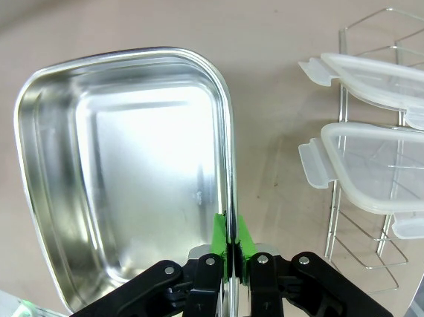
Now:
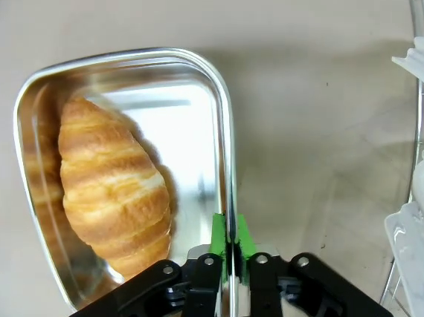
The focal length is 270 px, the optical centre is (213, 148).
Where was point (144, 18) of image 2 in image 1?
[177, 37]
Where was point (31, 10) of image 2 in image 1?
[102, 20]
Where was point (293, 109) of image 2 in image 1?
[256, 94]
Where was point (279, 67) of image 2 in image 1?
[249, 71]
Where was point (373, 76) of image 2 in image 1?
[306, 78]
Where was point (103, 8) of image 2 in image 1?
[152, 28]
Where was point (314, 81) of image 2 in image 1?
[269, 79]
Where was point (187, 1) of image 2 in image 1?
[202, 30]
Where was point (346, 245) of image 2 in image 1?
[291, 186]
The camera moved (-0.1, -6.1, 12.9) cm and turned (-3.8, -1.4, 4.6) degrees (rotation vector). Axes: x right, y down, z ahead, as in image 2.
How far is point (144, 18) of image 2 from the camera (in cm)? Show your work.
Same point in image 1: (177, 37)
Lens distortion: too large to triangulate
Depth ≈ 16.3 cm
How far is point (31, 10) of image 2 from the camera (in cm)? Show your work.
Same point in image 1: (102, 20)
Lens distortion: too large to triangulate
Depth ≈ 16.4 cm
